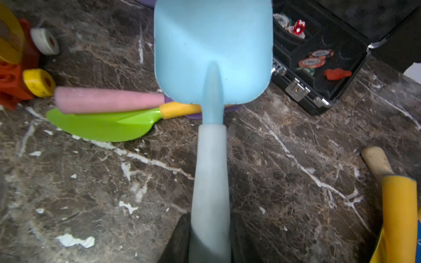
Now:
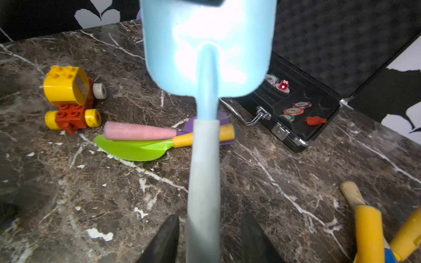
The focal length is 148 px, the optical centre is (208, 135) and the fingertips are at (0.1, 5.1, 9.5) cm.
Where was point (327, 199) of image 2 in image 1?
[347, 169]
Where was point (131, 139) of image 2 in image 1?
[101, 112]
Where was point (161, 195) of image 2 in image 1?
[152, 183]
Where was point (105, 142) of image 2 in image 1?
[64, 118]
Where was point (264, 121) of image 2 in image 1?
[276, 78]
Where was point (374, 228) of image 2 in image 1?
[408, 200]
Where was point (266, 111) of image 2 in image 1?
[281, 63]
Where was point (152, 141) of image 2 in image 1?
[133, 112]
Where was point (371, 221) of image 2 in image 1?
[405, 194]
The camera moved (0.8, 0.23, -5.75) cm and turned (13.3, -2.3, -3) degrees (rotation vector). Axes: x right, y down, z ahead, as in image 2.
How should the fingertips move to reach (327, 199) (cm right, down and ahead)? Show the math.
In image 1: (347, 169)
Lens distortion: small
Corrected for the turn = (347, 169) rotated by (-13.3, 2.3, 3) degrees = (370, 219)
Shift in x = 370 - 327 = 43 px
Pixels from centre = 370 - 208 = 162 px
Depth = (focal length × move right - pixels from centre × move ahead) / shift = (148 × 0.8 - 162 × (-5.75)) / 43 = (118.4 - (-931.5)) / 43 = 1049.9 / 43 = 24.4 cm
Right of the camera ≈ 19.7 cm
Down from the camera ≈ 10.0 cm
From the fingertips = (right, down, depth) - fingertips = (19.7, 10.0, 24.4) - (0.1, 5.1, 9.5) = (19.6, 4.9, 14.9) cm
Between the fingers? no
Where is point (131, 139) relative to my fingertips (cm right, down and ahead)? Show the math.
In image 1: (101, 112)
Lens distortion: small
Corrected for the turn = (101, 112) rotated by (-13.3, 2.3, 3) degrees = (111, 142)
Shift in x = 111 - 131 = -20 px
Pixels from centre = 111 - 208 = -97 px
Depth = (focal length × move right - pixels from centre × move ahead) / shift = (148 × 0.8 - (-97) × (-5.75)) / (-20) = (118.4 - 557.75) / (-20) = -439.35 / (-20) = 22.0 cm
Right of the camera = (x - centre x) × depth / focal length = (131 - 208) × 22.0 / 148 = -11.4 cm
Down from the camera = (y - centre y) × depth / focal length = (139 - 135) × 22.0 / 148 = 0.6 cm
From the fingertips = (right, down, depth) - fingertips = (-11.4, 0.6, 22.0) - (0.1, 5.1, 9.5) = (-11.5, -4.5, 12.5) cm
Between the fingers? no
